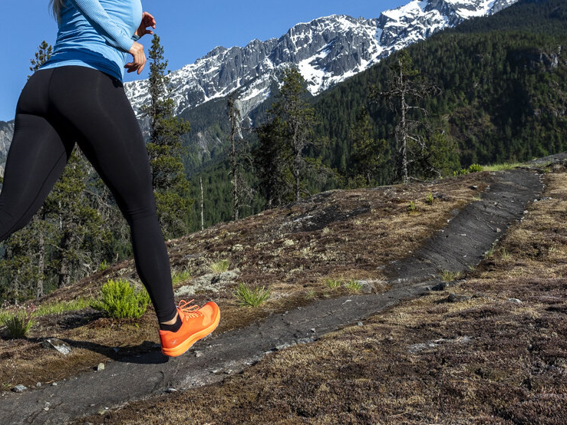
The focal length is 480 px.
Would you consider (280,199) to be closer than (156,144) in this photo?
No

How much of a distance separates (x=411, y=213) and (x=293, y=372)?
10.3 m

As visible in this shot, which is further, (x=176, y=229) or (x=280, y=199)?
(x=280, y=199)

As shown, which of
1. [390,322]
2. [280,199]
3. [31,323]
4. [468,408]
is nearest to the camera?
[468,408]

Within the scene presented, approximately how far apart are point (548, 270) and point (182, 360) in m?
5.40

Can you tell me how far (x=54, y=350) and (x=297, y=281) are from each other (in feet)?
13.5

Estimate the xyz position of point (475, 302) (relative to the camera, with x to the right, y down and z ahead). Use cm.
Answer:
(164, 78, 455)

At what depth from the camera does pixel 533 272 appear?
22.0 feet

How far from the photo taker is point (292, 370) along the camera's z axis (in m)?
2.92

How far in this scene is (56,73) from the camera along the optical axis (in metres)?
2.64

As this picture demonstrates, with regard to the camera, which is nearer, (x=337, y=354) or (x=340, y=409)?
(x=340, y=409)

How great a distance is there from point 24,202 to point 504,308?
3.60 meters

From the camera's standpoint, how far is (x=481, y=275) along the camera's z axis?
6958mm

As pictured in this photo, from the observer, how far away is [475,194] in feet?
50.8

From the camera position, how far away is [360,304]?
5310 mm

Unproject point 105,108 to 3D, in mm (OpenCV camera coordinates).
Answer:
(-1069, -621, 2677)

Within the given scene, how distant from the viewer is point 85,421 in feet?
8.10

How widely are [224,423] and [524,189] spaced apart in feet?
54.4

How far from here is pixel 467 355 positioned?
9.31 ft

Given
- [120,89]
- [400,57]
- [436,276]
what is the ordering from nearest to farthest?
[120,89] → [436,276] → [400,57]

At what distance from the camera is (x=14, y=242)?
25283mm

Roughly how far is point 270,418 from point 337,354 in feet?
3.24

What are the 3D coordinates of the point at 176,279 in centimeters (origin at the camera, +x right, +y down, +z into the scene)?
(-175, 106, 750)
